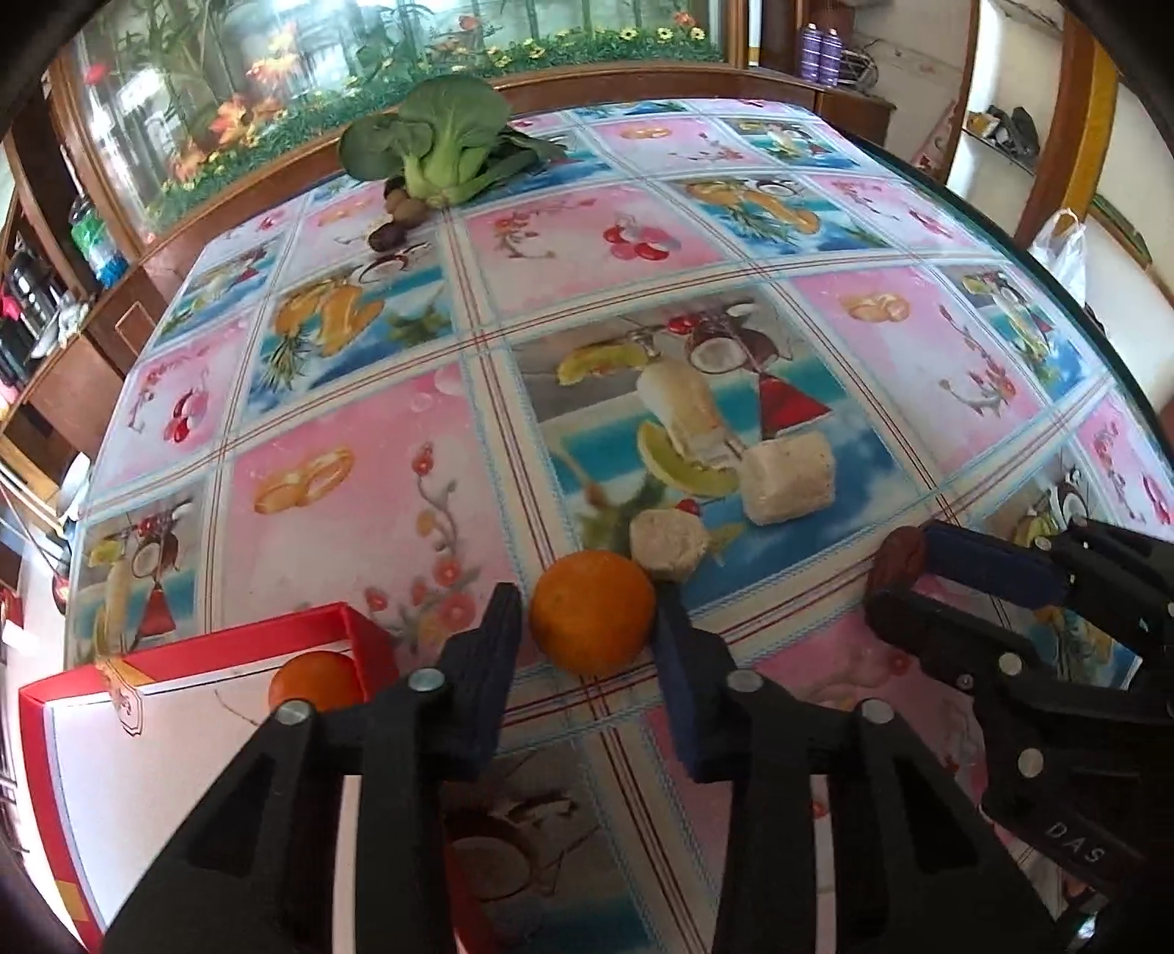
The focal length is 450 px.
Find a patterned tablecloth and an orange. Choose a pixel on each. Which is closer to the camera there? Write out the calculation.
Patterned tablecloth: pixel (353, 470), depth ~ 16.0 cm
Orange: pixel (591, 611), depth ~ 10.2 cm
Compare the depths: 10.2 < 16.0
Closer to the camera: orange
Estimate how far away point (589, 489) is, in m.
0.148
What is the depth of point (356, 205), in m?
0.309
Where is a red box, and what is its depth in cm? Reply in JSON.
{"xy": [353, 632], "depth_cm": 9.9}
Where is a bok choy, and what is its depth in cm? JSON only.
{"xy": [441, 144], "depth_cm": 23.4}
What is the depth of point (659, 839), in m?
0.091
